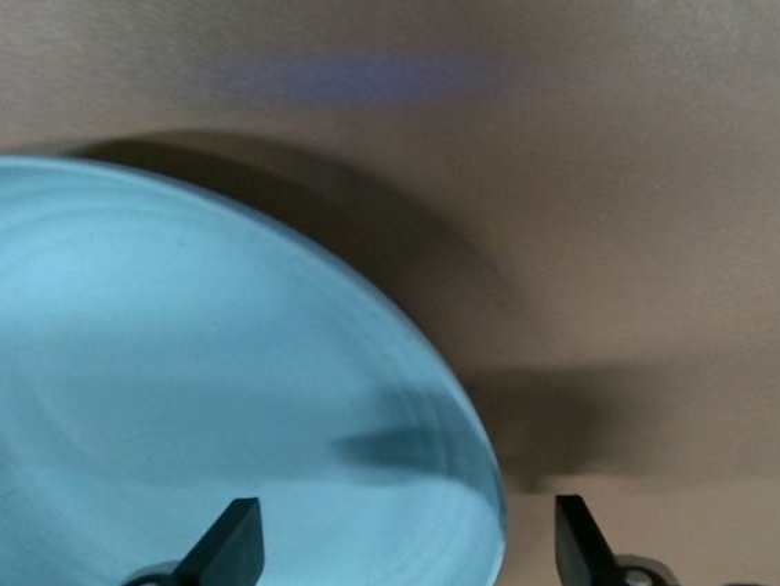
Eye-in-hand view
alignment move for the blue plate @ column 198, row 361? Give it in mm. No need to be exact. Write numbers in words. Left by sixty-one millimetres, up by forty-six millimetres.
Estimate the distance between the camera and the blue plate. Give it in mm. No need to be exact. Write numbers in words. One hundred fifty-five millimetres.
